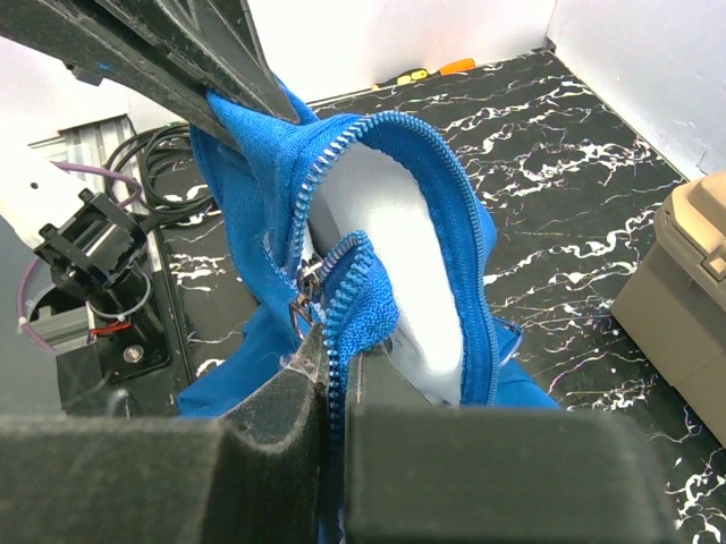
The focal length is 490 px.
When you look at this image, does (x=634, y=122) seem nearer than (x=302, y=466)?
No

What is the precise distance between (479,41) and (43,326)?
31.39 inches

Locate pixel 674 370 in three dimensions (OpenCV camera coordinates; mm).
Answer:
(319, 100, 493)

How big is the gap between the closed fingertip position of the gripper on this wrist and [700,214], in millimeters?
385

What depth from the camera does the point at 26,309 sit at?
1.828 feet

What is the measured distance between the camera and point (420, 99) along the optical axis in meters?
0.780

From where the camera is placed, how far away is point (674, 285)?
0.450m

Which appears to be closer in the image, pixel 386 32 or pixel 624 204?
pixel 624 204

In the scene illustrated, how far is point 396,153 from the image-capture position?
0.456 ft

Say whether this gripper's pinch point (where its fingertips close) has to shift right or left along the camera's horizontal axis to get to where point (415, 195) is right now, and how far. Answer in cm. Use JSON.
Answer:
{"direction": "right", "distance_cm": 2.1}

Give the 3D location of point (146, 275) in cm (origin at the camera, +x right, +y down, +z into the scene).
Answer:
(-25.4, 0.5, 58.2)

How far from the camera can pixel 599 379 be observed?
1.696ft

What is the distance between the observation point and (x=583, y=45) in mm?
828

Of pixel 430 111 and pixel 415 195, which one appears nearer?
pixel 415 195

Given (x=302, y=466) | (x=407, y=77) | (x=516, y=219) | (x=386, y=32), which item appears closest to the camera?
(x=302, y=466)

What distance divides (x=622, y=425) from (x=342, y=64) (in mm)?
847

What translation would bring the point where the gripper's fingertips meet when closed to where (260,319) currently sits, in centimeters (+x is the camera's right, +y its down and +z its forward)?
(-10.5, 3.2, 38.2)

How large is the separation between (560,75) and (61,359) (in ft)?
2.754

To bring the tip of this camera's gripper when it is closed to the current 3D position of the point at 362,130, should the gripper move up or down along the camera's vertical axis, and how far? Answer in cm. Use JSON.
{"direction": "up", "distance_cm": 5.5}

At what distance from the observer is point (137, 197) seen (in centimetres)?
65.9

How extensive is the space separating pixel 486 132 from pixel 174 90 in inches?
26.22

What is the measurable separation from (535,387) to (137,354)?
415 mm

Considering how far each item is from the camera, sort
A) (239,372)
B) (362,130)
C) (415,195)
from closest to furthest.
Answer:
1. (362,130)
2. (415,195)
3. (239,372)

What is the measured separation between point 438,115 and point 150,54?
67.3 centimetres

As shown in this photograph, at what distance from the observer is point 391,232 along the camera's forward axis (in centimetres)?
14.3

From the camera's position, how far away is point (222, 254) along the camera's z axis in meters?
0.603

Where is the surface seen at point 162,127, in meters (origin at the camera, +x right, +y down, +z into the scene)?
(-0.290, -0.210, 0.717)
